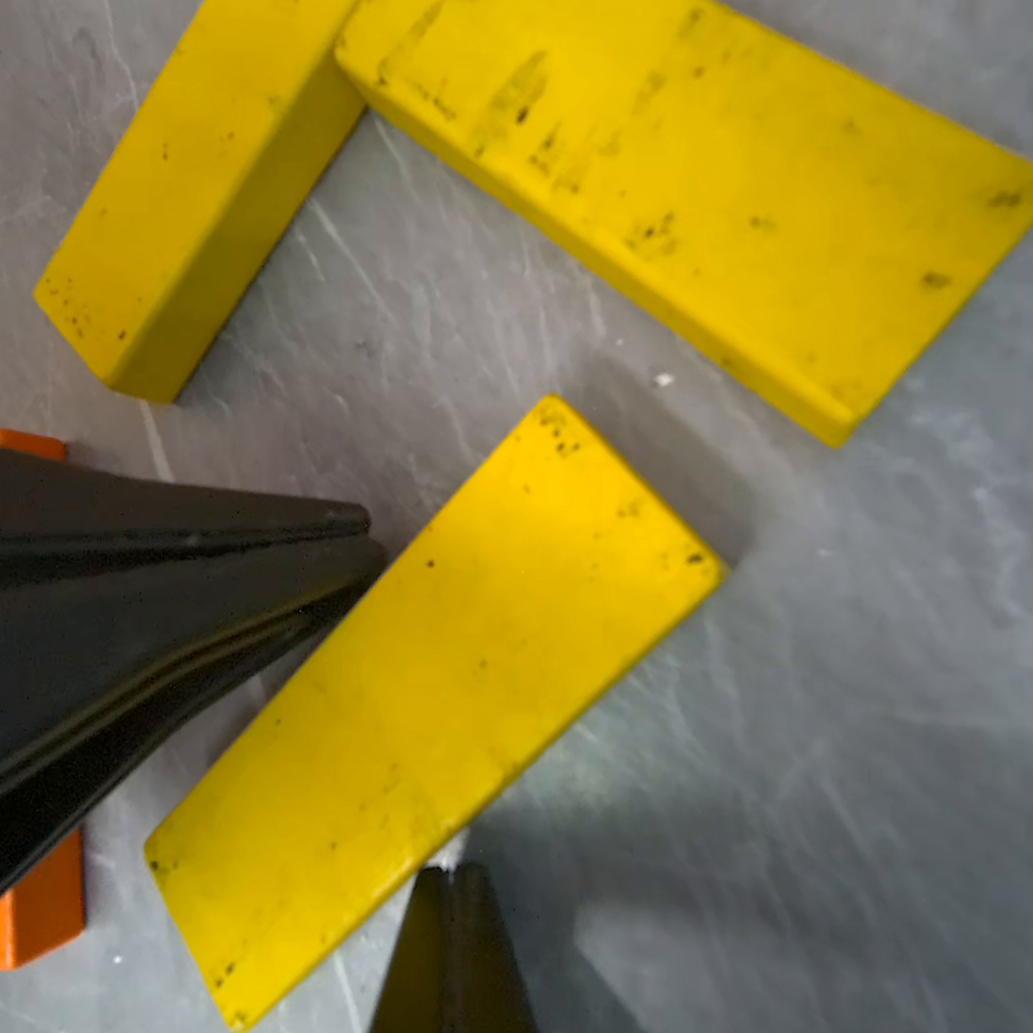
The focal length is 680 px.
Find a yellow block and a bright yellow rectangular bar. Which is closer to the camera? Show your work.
Yellow block: pixel (557, 568), depth ≈ 8.3 cm
Bright yellow rectangular bar: pixel (252, 107), depth ≈ 11.0 cm
Comparison: 8.3 < 11.0
Closer: yellow block
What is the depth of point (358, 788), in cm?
9.1
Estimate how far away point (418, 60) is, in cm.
9.8
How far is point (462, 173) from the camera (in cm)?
10.6
